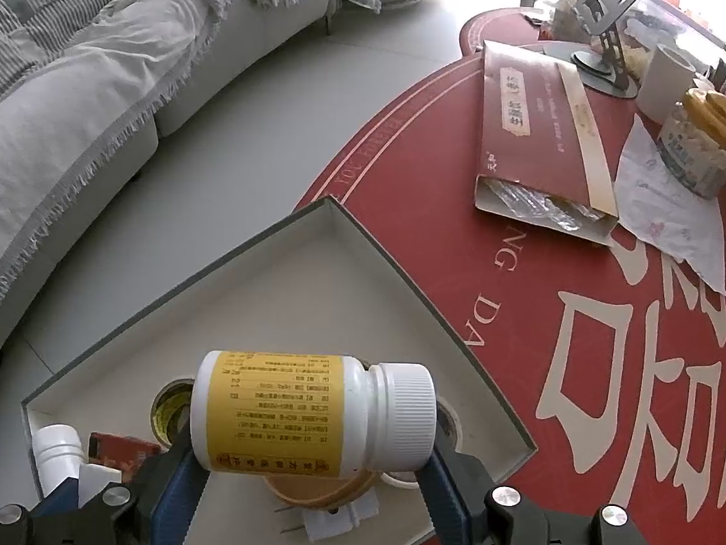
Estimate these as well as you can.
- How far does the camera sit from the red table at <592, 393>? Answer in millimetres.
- 207 mm.
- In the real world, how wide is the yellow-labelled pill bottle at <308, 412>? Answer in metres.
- 0.032 m.
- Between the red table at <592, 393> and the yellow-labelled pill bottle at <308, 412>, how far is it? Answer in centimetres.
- 22.3 cm.
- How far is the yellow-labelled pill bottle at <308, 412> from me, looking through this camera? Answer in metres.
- 0.090 m.
